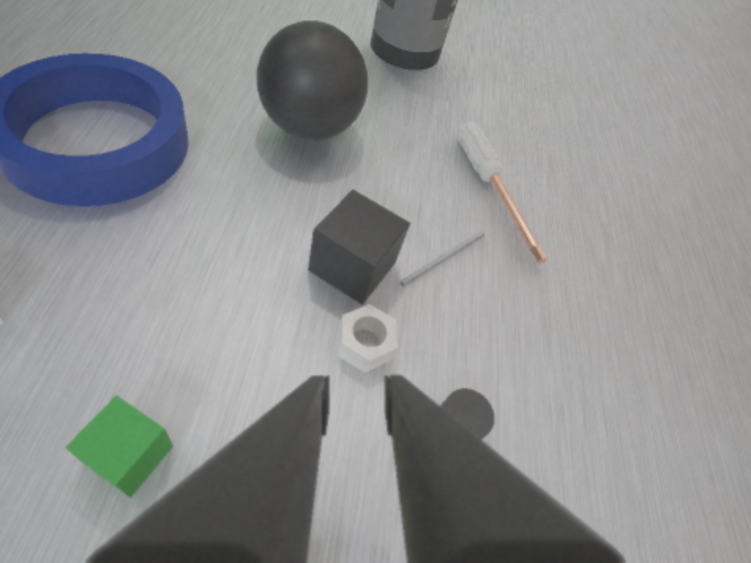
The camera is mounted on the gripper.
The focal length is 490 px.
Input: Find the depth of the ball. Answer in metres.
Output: 0.263
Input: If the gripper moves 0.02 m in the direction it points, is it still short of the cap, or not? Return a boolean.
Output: True
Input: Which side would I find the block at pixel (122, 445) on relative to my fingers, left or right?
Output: left
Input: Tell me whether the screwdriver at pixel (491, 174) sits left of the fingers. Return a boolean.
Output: False
